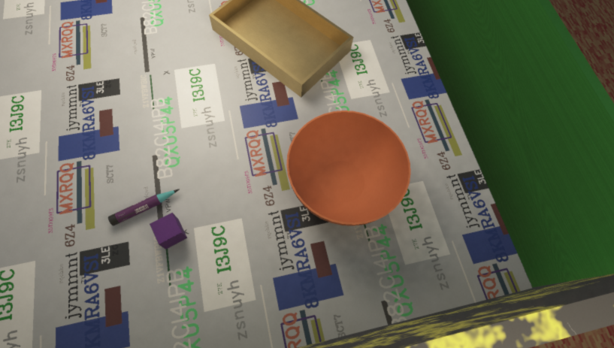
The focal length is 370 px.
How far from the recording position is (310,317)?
22.70 inches

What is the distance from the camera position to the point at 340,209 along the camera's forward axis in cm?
63.9

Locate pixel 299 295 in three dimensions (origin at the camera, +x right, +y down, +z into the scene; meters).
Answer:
(-0.012, 0.192, 0.589)

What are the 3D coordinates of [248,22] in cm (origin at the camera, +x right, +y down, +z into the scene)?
(-12.5, -32.1, 79.3)

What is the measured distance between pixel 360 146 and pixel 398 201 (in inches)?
5.60

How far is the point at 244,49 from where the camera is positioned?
74.8 centimetres

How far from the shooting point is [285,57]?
763 mm

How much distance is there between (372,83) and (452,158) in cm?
21.4

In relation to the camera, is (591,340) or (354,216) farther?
(591,340)

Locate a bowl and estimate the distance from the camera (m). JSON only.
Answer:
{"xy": [348, 167], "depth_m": 0.674}

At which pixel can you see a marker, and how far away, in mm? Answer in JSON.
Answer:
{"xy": [139, 207], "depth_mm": 611}

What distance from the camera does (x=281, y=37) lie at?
78.2 cm

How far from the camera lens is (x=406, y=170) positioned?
605 mm

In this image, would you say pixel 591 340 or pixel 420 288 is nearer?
pixel 420 288

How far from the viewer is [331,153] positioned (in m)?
0.678

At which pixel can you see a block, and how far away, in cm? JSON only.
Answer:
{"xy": [168, 231], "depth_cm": 57.8}

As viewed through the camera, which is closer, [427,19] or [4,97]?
[4,97]

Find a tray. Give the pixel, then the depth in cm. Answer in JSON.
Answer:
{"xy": [282, 37], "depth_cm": 78.3}

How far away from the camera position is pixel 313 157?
0.664m

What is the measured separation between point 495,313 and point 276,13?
2.321 ft

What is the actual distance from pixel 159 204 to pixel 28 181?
23.4cm
